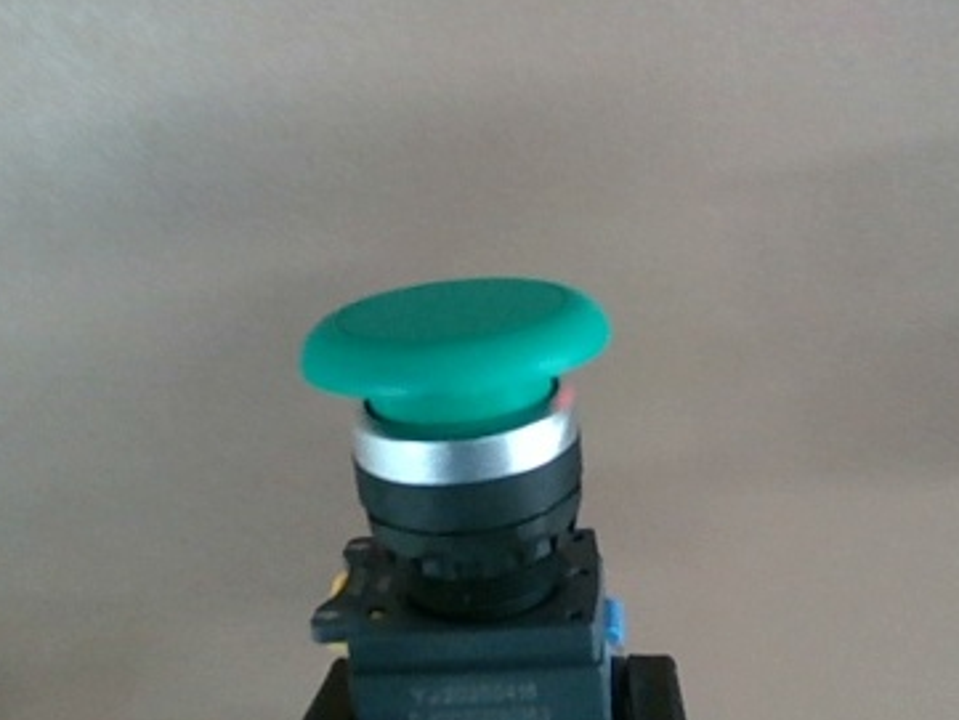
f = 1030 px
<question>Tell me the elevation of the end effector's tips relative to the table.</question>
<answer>The drop is 101 mm.</answer>
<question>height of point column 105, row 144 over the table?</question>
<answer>It's 0 mm up.</answer>
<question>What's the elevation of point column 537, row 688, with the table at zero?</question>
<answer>It's 130 mm up.</answer>
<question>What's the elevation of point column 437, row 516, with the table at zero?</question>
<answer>It's 128 mm up.</answer>
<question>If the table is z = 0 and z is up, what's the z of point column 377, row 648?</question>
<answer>Its height is 131 mm.</answer>
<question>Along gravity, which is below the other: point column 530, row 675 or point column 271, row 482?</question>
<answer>Point column 271, row 482 is lower.</answer>
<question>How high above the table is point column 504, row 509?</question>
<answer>Its height is 127 mm.</answer>
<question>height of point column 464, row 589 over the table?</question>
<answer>Its height is 128 mm.</answer>
